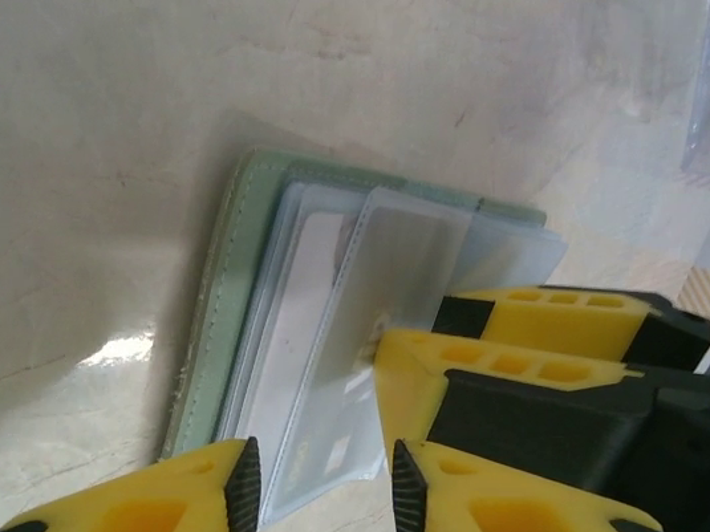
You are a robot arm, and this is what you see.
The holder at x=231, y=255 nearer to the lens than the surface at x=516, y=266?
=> Yep.
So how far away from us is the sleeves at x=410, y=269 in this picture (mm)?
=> 153 mm.
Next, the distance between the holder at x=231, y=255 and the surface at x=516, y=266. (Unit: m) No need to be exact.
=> 0.14 m.
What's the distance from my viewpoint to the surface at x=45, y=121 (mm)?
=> 74 mm.
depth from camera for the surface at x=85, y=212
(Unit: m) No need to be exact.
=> 0.08 m.
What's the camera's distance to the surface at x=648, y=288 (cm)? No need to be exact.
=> 45 cm.
